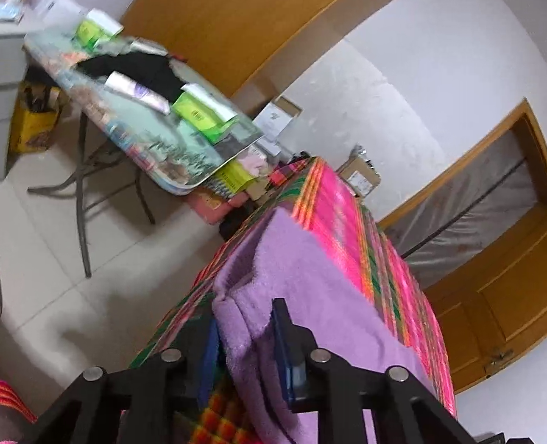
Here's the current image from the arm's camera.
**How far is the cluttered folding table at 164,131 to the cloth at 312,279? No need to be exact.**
Looks like 39 cm.

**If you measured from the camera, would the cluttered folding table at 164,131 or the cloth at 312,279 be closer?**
The cloth is closer to the camera.

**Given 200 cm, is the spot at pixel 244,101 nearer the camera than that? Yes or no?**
yes

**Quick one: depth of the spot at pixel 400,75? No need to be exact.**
117 cm or so.

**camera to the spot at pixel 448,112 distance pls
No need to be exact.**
Roughly 116 cm.

